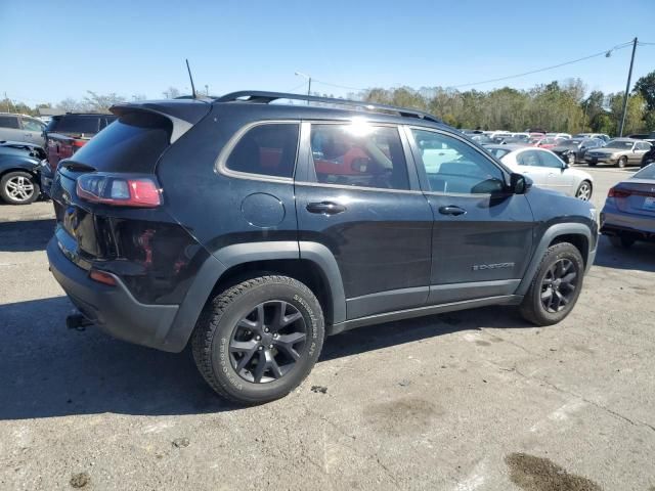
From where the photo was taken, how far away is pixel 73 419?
2885 millimetres

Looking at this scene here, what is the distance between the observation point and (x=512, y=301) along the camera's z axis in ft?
14.3

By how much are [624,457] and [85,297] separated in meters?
3.15

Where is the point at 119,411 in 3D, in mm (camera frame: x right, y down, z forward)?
(-1257, 1004, 2986)

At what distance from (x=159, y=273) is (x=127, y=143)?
0.85 meters

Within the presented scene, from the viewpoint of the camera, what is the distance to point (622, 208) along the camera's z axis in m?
7.47

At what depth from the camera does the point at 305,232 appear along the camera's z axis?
3027 millimetres

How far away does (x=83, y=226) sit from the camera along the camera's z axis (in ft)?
9.25

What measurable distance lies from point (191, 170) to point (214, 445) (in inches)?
59.9

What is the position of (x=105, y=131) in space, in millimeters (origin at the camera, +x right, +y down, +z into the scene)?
(-1503, -774, 3355)

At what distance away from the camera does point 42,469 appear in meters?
2.46

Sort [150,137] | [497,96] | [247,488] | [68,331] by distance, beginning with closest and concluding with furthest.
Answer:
1. [247,488]
2. [150,137]
3. [68,331]
4. [497,96]

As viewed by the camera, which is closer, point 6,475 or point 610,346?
point 6,475

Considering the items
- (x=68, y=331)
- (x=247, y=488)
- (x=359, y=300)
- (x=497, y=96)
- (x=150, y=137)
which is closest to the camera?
(x=247, y=488)

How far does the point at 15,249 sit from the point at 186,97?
4521 mm

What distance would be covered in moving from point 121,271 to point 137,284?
11 centimetres

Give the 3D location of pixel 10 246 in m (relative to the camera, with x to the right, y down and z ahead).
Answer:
(-4.29, 0.01, 6.70)

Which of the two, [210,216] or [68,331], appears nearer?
[210,216]

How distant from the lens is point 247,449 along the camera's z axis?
8.82ft

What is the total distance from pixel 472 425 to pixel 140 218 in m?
2.27

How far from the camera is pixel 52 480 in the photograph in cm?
238

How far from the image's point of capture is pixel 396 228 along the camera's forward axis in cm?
341

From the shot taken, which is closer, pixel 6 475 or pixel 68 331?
pixel 6 475
